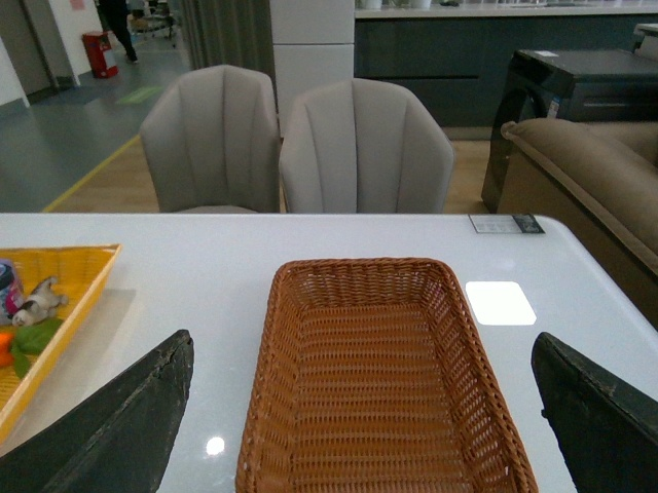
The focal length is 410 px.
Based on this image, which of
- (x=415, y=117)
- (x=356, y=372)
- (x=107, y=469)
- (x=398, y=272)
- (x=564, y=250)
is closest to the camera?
(x=107, y=469)

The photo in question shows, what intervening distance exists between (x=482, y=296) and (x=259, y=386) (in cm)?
37.8

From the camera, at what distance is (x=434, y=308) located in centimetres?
55.3

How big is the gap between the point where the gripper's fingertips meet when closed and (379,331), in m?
0.454

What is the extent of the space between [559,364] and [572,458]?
0.020 meters

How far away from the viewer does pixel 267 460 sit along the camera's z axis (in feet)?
1.193

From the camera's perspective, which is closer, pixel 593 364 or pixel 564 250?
pixel 593 364

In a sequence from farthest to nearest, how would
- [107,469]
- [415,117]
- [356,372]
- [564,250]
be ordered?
[415,117] → [564,250] → [356,372] → [107,469]

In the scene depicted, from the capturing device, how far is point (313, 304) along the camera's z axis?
58.0cm

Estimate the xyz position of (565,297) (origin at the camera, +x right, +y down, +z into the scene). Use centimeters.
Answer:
(36.8, 7.2, 63.1)

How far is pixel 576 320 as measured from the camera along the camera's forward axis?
58.7 centimetres

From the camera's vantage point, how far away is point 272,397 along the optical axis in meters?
0.411

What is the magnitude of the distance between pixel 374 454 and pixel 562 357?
0.362m

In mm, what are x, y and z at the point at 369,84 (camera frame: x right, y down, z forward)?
(103, -425, 1040)

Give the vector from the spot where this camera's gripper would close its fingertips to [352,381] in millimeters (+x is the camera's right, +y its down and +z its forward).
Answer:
(19, 129, 375)

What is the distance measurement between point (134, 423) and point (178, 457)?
40.2cm

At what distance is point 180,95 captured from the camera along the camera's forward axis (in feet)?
4.161

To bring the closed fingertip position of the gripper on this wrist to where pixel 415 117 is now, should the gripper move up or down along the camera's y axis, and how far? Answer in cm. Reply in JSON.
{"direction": "up", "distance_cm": 35.8}

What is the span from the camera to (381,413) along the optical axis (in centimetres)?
44.1

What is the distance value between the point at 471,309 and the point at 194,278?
43.1cm

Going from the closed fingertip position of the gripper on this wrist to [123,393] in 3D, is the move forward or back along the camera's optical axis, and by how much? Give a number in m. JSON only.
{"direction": "back", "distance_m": 0.026}

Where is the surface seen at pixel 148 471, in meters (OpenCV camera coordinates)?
(-0.036, 0.044, 0.080)

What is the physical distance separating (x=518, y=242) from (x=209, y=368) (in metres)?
0.585

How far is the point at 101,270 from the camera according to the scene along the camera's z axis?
62.0 cm

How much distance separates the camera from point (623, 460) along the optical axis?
0.238 feet

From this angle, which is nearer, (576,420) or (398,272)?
(576,420)

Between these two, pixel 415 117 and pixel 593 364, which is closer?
pixel 593 364
